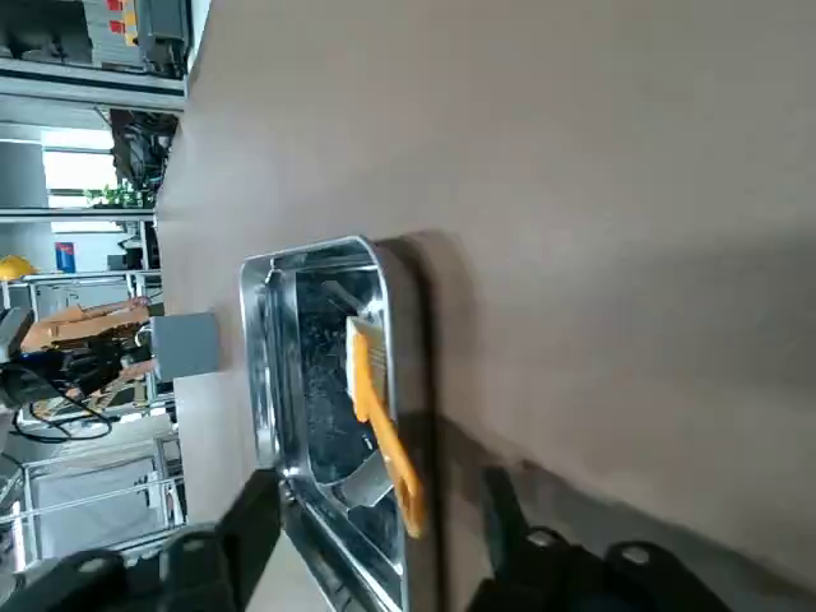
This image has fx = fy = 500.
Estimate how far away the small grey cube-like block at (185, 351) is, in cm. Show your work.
Actual size ≈ 8.6 cm
Opposite edges: (182, 315), (188, 375)
Size in pixels = √((188 − 182)² + (375 − 315)²) = 60 px
Distance from the camera = focal length × actual size ÷ size in pixels = 500 × 8.6 ÷ 60 = 71.7 cm
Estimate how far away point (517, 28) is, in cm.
14.3
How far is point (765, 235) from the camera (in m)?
0.091
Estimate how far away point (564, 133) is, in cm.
13.2
